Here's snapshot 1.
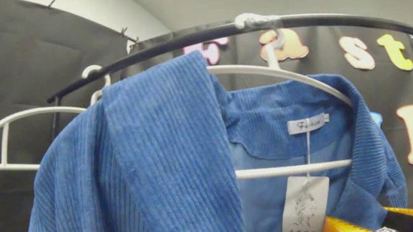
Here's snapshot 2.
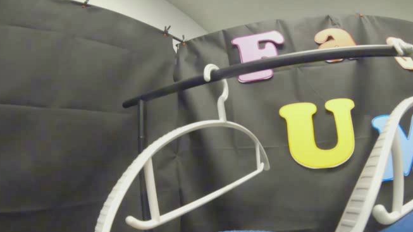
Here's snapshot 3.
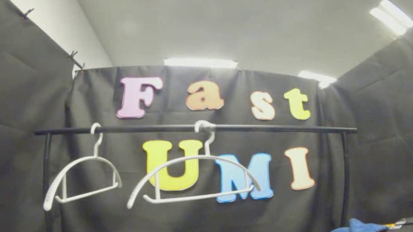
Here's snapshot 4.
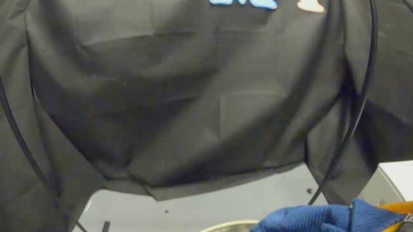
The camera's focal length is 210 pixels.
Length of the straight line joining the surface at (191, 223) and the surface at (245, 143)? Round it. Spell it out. fifty-one centimetres
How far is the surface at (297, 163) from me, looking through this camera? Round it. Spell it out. one hundred ten centimetres
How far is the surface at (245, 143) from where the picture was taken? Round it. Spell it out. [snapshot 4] ninety-seven centimetres
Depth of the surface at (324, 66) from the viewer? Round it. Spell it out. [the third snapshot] two hundred sixty-one centimetres
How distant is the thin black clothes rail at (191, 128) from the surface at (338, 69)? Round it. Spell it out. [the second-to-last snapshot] three hundred six centimetres
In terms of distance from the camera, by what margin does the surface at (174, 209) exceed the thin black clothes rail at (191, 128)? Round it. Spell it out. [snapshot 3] forty centimetres
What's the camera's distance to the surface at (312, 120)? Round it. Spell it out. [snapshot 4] ninety-six centimetres
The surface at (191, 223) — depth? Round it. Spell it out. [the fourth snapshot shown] seventy-eight centimetres
